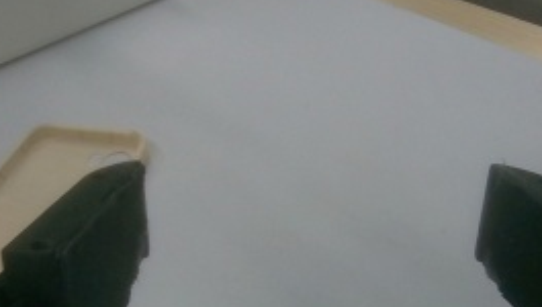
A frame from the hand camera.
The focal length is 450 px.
distance to the point at (318, 213) minus distance to the point at (97, 181) (inches) = 6.3
the beige case at (21, 187) camera range (inches) = 10.3
depth to the point at (326, 136) (inches) = 11.4
camera range to the point at (133, 3) (inches) = 15.8
the point at (66, 244) depth value (inches) = 2.6
camera range to the point at (142, 269) (inches) = 8.7
the point at (66, 244) → the beige case at (21, 187) length (inches) = 9.0
depth reading for the point at (101, 234) (inches) = 2.9
